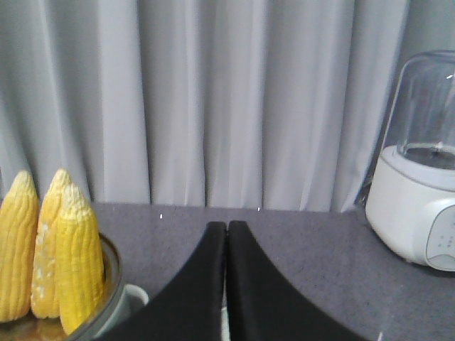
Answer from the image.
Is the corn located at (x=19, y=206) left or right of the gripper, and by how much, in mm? left 251 millimetres
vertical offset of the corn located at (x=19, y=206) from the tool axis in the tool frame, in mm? down 138 millimetres
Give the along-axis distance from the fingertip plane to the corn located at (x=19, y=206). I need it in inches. 11.2 inches
